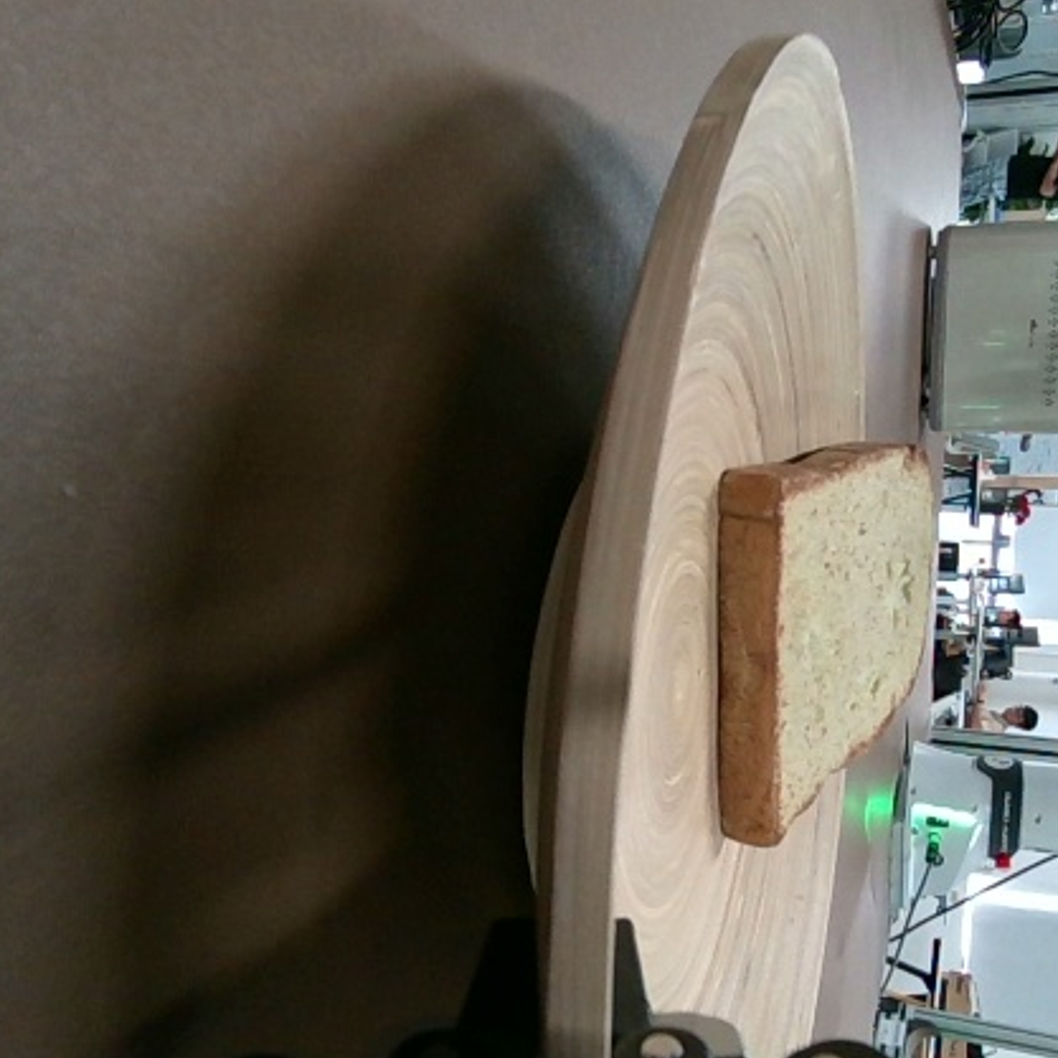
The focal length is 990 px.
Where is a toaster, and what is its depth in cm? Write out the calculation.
Pixel: (1008, 326)
Opposite edges: (1008, 222), (1008, 432)
Span in the image = 432 - 222 = 210 px
Real span ~ 23.9 cm
Distance from the camera = focal length * real span / span in the image = 990 * 23.9 / 210 = 112.7 cm
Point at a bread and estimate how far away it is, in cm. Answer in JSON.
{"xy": [825, 630], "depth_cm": 28.8}
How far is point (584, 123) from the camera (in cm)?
22.0
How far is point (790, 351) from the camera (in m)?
0.289
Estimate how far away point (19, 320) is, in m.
0.095
